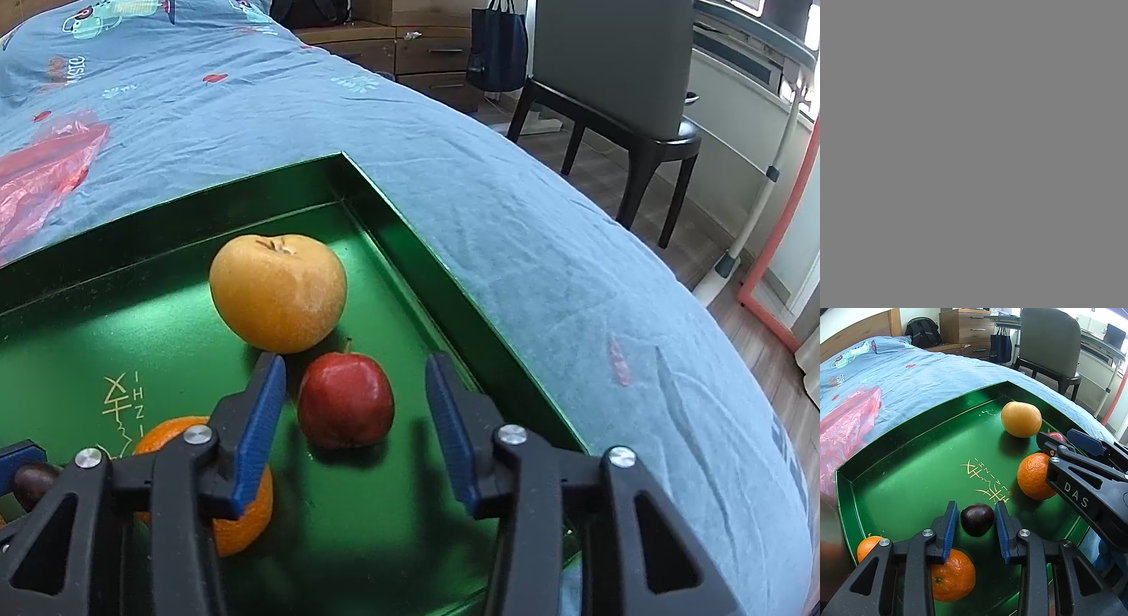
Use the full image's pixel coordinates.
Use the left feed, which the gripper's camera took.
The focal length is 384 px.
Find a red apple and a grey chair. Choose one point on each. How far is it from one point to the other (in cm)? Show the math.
Red apple: at (345, 397), depth: about 11.2 cm
Grey chair: at (608, 30), depth: about 55.7 cm
Offset across the image: about 74.4 cm
Depth offset = 55.7 - 11.2 = 44.5 cm
Straight-line distance = sqrt(offset across the image^2 + depth offset^2) = sqrt(74.4^2 + 44.5^2) = 86.7 cm
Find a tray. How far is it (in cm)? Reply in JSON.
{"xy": [428, 268], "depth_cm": 15.7}
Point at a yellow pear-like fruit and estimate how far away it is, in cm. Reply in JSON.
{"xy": [277, 298], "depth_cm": 12.9}
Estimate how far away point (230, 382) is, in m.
0.15
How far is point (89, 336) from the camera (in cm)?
16.2
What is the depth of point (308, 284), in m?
0.13
